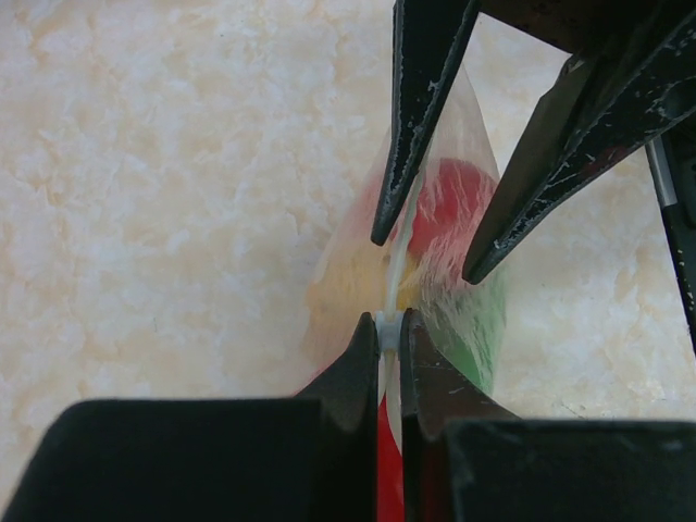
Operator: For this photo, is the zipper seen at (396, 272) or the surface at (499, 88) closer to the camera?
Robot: The zipper seen at (396, 272)
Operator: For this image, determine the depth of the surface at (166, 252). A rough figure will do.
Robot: 42 cm
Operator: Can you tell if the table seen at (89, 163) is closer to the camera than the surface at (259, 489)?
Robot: No
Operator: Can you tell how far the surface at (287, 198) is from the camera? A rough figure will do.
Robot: 42 cm
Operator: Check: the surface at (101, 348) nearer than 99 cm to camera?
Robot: Yes
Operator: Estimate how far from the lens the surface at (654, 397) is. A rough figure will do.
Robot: 34 cm
